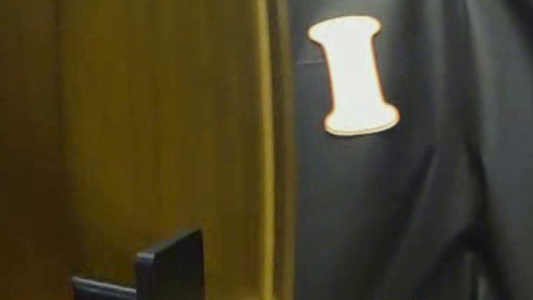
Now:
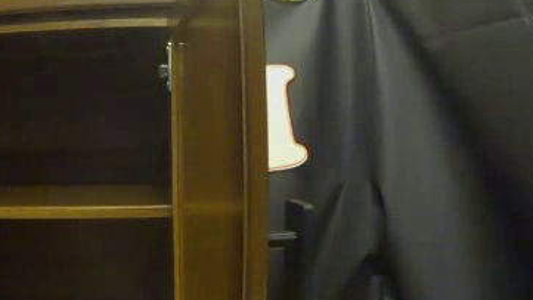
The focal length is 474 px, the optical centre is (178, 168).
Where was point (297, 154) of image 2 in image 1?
[387, 115]
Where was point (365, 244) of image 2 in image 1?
[459, 218]
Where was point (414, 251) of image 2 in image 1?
[514, 229]
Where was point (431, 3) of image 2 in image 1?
out of view
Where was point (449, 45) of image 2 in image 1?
out of view
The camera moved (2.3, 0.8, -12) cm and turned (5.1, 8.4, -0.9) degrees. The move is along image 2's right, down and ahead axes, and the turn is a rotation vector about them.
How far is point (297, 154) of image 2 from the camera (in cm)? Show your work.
In image 1: (387, 115)
Lens distortion: too large to triangulate
Estimated depth ≈ 127.0 cm
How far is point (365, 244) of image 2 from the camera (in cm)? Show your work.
In image 1: (459, 218)
Lens distortion: too large to triangulate
Estimated depth ≈ 118.9 cm
